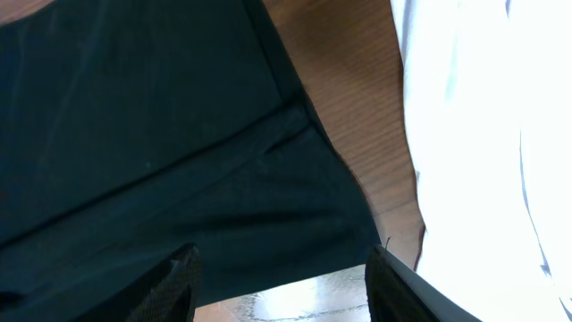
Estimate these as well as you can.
What movement along the gripper's own three axes takes its tips to the white cloth at column 485, row 48? Give it in cm. A rough figure will do. right: 13, then up: 6, then forward: 13
i need the depth for the black fabric at column 167, row 152
Give it in cm. A rough figure will do. 25
What lateral offset separates the black fabric at column 167, row 152 from the gripper's fingertips? Give it in cm. A rough figure will do. left: 10
